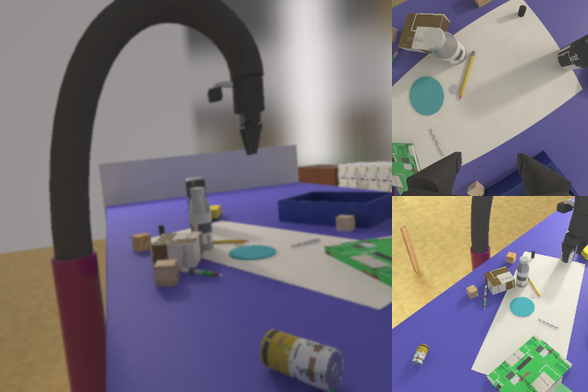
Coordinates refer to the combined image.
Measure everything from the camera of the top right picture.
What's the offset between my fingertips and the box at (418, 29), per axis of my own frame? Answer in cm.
Left by 15 cm, up by 18 cm, forward by 15 cm.
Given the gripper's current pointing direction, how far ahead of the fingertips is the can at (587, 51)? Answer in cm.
Roughly 6 cm.
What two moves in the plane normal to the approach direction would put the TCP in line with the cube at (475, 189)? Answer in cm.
Left by 3 cm, down by 18 cm.
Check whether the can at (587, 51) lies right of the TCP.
Yes.
